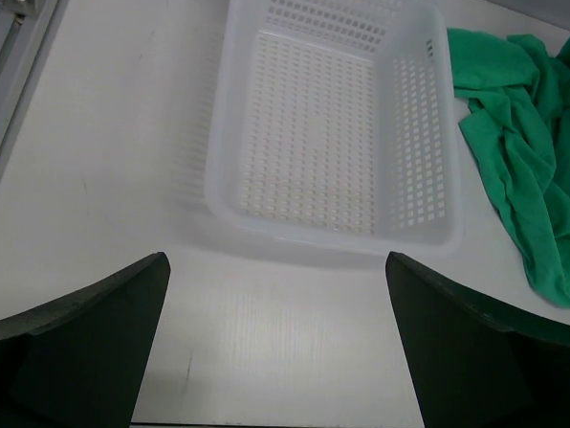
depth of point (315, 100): 497 millimeters.
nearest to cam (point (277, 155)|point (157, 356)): Point (157, 356).
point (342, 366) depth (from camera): 409 millimeters.
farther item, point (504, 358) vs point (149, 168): Point (149, 168).
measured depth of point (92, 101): 416 millimeters.
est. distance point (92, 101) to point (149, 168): 102 millimeters.
